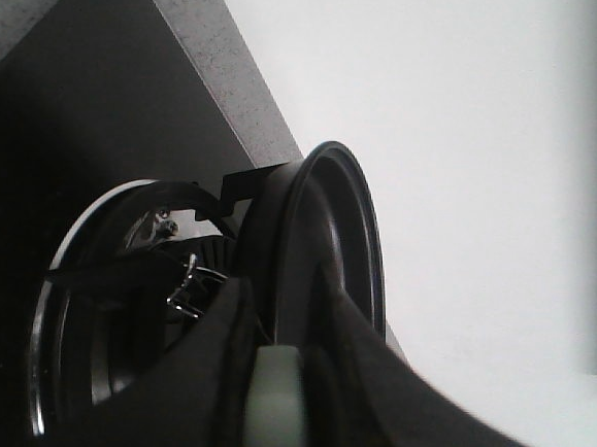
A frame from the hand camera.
**Which object has the greater depth, pixel [151, 402] or pixel [453, 216]?**
pixel [453, 216]

**Of pixel [19, 116] and pixel [205, 3], which has the smaller depth?**
pixel [19, 116]

**What depth does the camera see pixel [342, 382] at?**
3.2 inches

**Pixel [224, 268] is how far from the camera?**
10.3 inches

**Check whether the distance from the camera to pixel [400, 215] exceeds 30 inches. Yes or no?**
no

